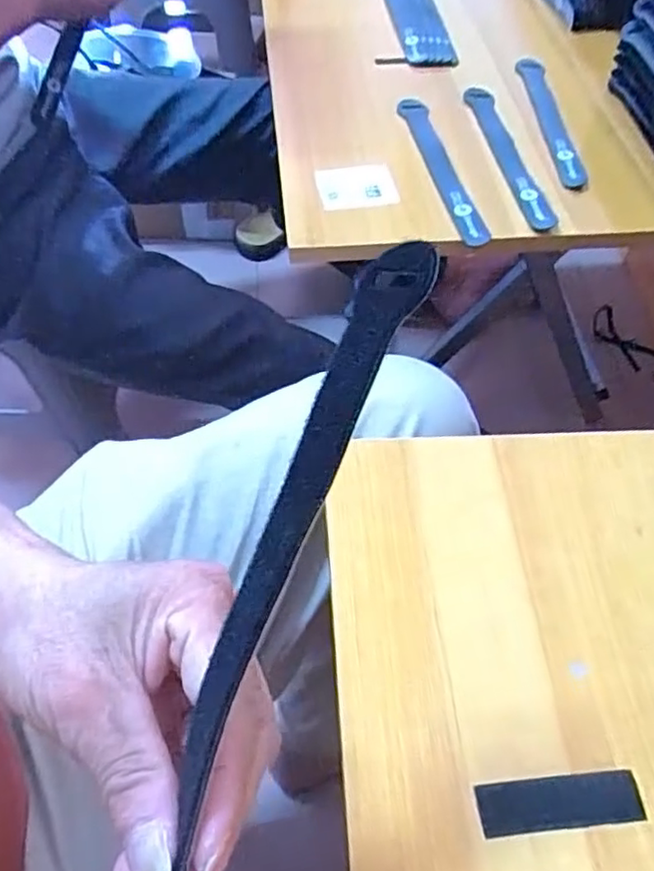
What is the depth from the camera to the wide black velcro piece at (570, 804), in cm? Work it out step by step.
Opposite edges: (478, 813), (640, 794)
Actual size across the line of sight ~ 6.9 cm
Apparent size = sqrt((640 - 478)**2 + (813 - 794)**2) = 163 px
Focal length ~ 650 px
Distance = focal length * actual size / apparent size = 650 * 6.9 / 163 = 27.5 cm
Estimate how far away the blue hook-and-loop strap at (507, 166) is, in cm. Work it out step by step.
Opposite edges: (471, 87), (548, 232)
Actual size across the line of sight ~ 13.7 cm
Apparent size = sqrt((548 - 471)**2 + (232 - 87)**2) = 164 px
Distance = focal length * actual size / apparent size = 650 * 13.7 / 164 = 54.3 cm
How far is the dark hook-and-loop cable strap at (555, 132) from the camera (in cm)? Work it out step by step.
Opposite edges: (525, 58), (579, 191)
Actual size across the line of sight ~ 12.7 cm
Apparent size = sqrt((579 - 525)**2 + (191 - 58)**2) = 144 px
Distance = focal length * actual size / apparent size = 650 * 12.7 / 144 = 57.3 cm
